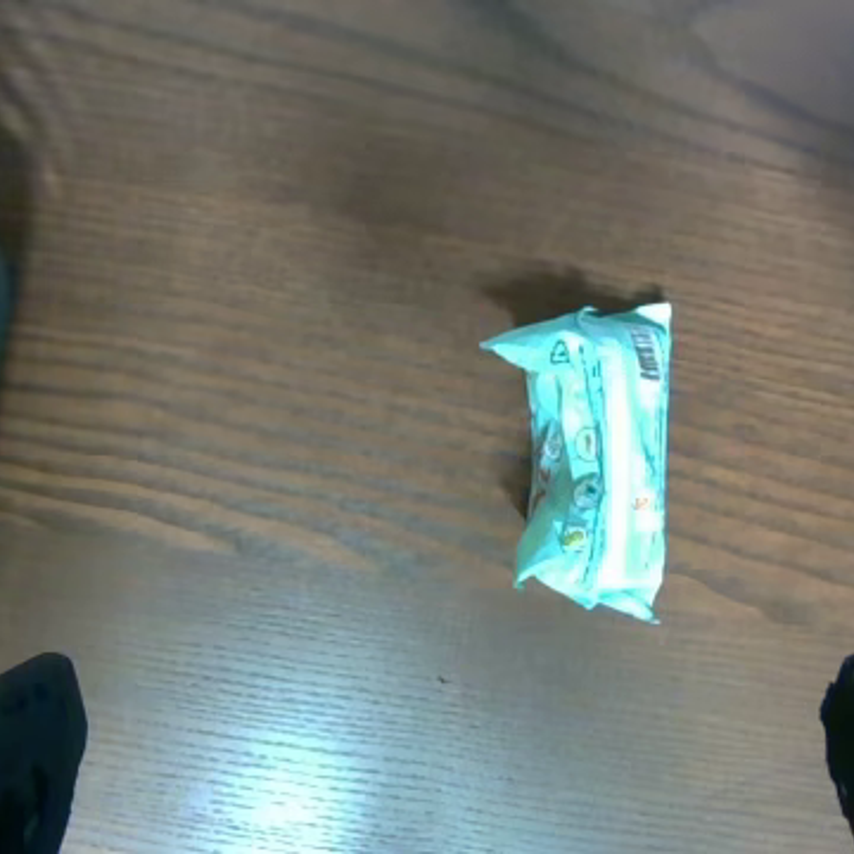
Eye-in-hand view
Along the tool axis, the pale teal foil packet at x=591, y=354 sits beyond the tool tip by 0.196 metres.
